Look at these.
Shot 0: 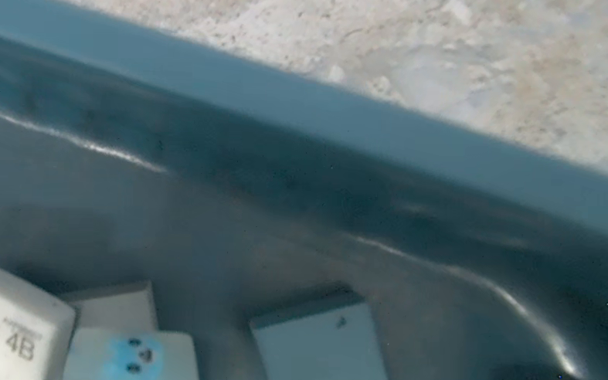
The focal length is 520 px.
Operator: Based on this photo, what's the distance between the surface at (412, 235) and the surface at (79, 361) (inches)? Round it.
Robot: 3 inches
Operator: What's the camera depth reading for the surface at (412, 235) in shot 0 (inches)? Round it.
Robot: 5 inches
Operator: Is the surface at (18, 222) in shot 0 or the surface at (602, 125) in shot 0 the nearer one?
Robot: the surface at (18, 222) in shot 0
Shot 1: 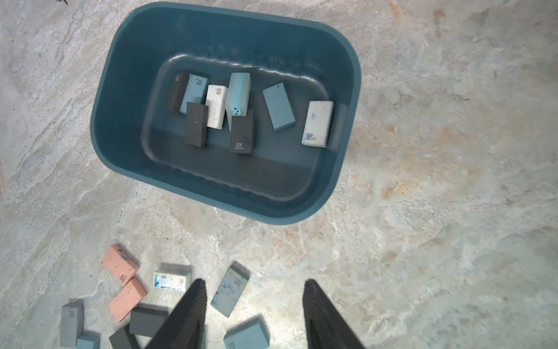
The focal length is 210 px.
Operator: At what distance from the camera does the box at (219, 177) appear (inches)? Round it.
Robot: 10 inches
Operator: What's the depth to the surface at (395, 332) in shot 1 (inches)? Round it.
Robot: 9 inches
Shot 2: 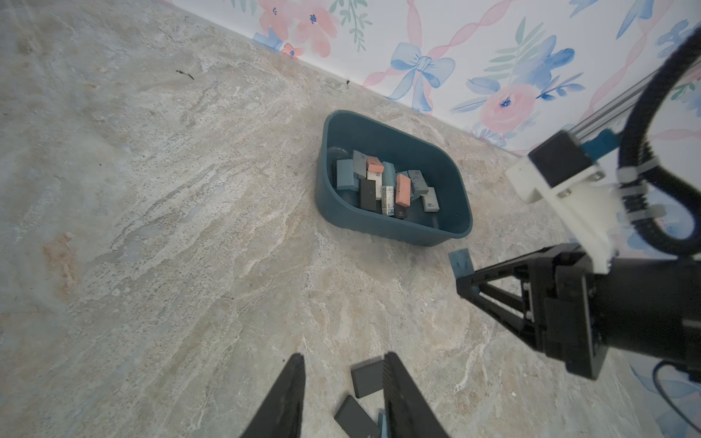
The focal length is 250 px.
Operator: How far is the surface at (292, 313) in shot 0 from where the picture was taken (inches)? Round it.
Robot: 5 inches
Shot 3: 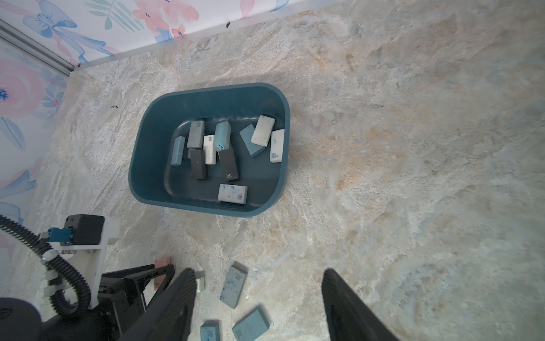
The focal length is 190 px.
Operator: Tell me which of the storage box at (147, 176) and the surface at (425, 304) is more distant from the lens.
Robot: the storage box at (147, 176)
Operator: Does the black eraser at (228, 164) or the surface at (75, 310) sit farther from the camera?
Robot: the black eraser at (228, 164)
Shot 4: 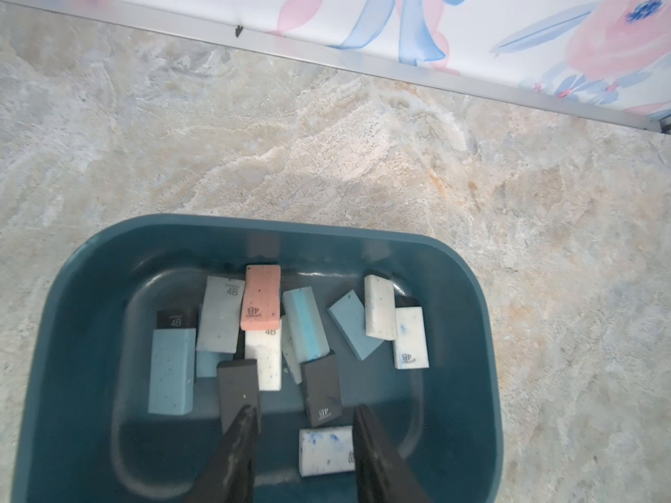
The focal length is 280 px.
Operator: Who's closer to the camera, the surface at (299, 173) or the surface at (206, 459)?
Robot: the surface at (206, 459)
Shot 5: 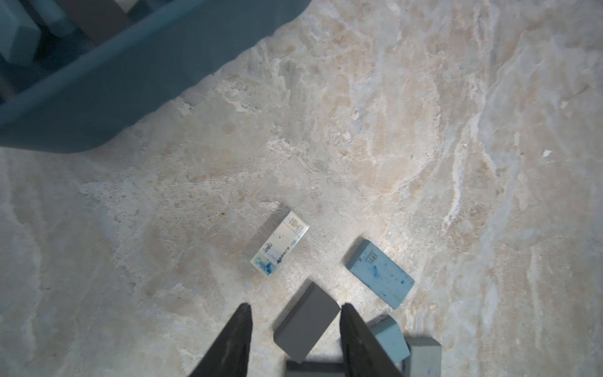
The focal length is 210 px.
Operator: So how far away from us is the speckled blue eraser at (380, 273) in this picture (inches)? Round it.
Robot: 6 inches
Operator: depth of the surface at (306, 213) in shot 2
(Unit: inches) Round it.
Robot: 13 inches
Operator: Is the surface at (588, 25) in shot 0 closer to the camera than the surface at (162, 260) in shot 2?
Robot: yes
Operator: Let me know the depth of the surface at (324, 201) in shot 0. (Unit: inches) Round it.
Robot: 5 inches
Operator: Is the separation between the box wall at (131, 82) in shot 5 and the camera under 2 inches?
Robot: no
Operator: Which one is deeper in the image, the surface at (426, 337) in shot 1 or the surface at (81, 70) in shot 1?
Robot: the surface at (81, 70) in shot 1
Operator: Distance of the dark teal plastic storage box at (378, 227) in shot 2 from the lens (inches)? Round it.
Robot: 13 inches
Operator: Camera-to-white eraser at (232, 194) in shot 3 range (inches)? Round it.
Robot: 11 inches
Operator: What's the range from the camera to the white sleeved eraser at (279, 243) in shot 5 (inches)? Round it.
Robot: 6 inches
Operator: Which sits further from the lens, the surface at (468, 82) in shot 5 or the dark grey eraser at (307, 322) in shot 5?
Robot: the surface at (468, 82) in shot 5
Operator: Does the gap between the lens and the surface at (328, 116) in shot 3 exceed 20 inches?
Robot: no
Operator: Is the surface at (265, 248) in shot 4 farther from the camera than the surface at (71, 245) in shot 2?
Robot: no
